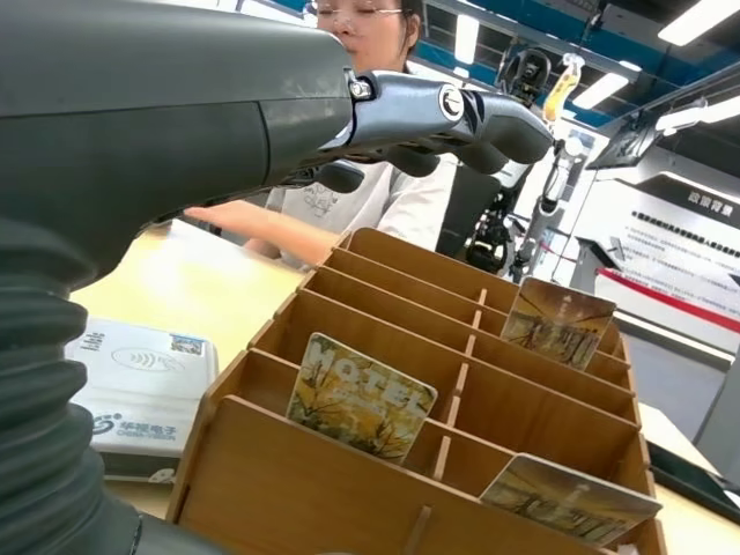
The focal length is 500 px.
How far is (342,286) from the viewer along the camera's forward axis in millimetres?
278

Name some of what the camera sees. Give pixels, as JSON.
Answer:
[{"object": "box", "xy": [274, 485]}, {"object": "reader", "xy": [139, 382]}]

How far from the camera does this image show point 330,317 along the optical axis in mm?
258

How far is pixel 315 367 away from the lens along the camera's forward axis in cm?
18.9

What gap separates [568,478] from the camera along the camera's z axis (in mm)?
157
